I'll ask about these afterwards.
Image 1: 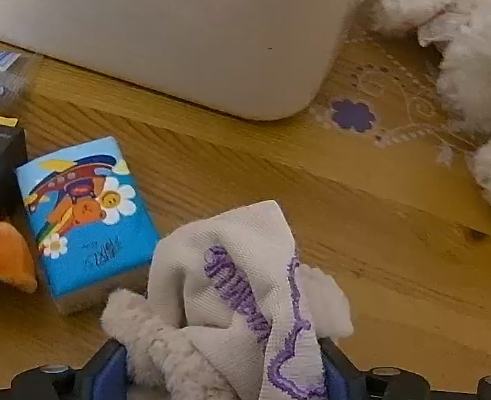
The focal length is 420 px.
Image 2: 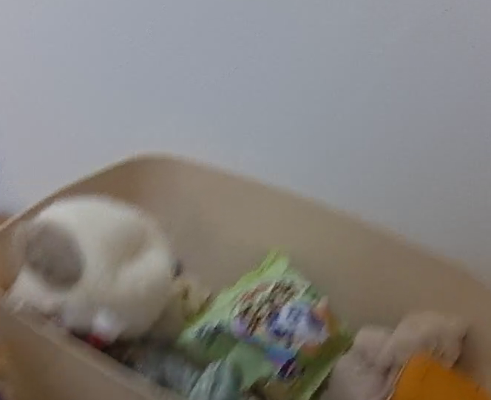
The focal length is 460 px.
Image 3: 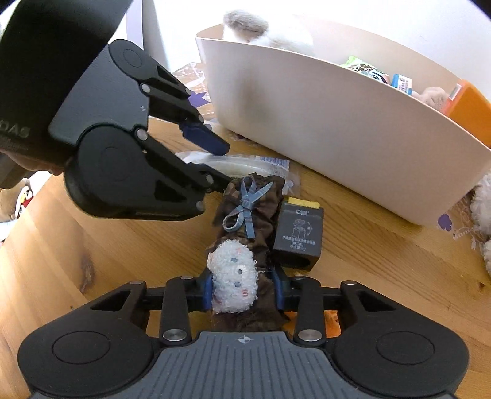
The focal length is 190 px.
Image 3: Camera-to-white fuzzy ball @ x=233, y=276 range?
approx. 104 mm
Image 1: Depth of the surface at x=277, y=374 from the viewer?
approx. 104 mm
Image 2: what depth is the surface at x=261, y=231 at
approx. 317 mm
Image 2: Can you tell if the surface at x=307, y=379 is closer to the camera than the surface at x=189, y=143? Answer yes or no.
yes
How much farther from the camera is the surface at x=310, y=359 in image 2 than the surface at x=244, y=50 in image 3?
155 mm
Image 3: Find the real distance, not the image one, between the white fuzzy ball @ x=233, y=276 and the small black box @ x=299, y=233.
approx. 49 mm
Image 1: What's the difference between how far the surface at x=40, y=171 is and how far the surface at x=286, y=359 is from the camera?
approx. 51 mm
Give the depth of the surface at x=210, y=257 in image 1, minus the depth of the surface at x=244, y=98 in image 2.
-203 mm
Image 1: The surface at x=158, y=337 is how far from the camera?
approx. 115 mm
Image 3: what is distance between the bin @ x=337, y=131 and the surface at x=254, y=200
approx. 79 mm
